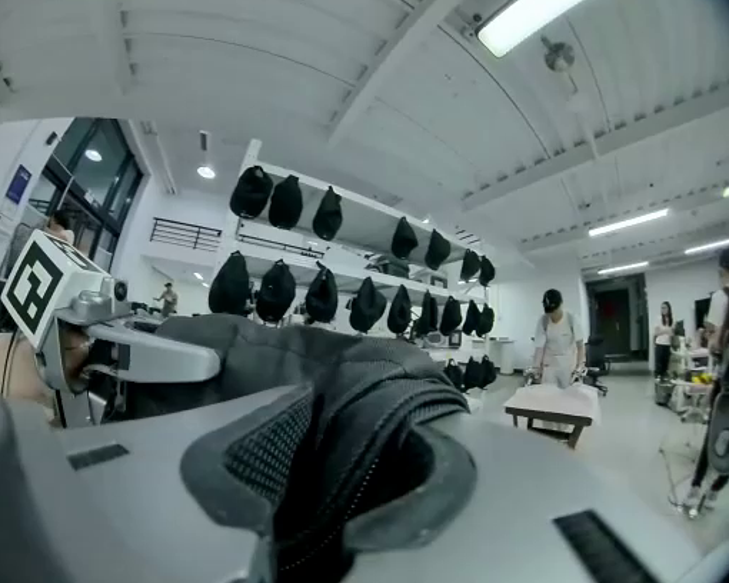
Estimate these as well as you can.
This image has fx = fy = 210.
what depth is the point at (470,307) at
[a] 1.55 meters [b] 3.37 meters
a
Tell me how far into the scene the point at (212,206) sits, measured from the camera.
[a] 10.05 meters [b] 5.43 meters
b
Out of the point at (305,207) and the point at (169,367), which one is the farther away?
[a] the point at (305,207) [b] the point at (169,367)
a
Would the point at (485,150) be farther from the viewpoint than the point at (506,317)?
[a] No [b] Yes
a
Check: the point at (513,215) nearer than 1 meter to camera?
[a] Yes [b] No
b
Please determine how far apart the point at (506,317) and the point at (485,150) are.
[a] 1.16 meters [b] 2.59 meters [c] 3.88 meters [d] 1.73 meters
c
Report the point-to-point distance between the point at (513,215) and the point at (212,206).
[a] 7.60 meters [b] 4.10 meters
a
